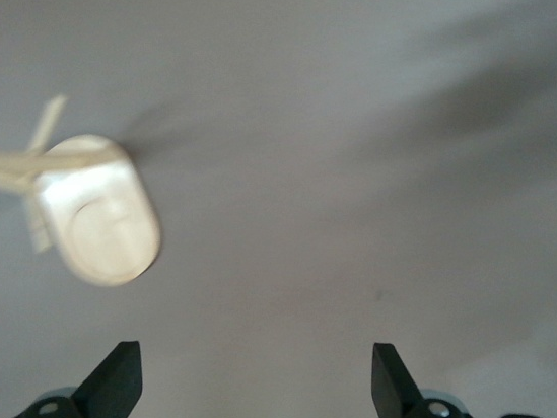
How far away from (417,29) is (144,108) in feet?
1.364

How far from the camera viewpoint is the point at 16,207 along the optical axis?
570 millimetres

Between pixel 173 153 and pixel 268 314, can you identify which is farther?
pixel 268 314

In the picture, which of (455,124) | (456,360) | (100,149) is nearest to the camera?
(100,149)

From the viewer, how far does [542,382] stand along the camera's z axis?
67.9cm

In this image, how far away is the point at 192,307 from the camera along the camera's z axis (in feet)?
2.004

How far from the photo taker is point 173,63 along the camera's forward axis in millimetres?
562

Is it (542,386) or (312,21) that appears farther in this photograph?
(542,386)

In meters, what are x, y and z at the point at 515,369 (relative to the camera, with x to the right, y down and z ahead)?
(0.414, 0.281, 0.672)

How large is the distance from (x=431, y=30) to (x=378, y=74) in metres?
0.101

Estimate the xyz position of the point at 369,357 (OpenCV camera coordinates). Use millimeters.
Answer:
(152, 247, 646)

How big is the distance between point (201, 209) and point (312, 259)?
188 mm

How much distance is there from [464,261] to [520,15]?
385 mm

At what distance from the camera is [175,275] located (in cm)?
60.2

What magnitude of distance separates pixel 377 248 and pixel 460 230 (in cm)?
13.8

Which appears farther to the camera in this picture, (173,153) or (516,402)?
(516,402)

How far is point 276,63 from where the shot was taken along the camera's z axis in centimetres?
57.3

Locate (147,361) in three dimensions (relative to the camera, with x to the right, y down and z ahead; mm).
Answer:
(-208, 242, 617)

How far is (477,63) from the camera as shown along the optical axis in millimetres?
596

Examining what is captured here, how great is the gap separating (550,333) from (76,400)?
783mm

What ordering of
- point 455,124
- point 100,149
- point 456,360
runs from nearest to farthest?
point 100,149
point 455,124
point 456,360

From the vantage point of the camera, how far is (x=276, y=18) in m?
0.564

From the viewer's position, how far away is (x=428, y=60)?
1.933 feet
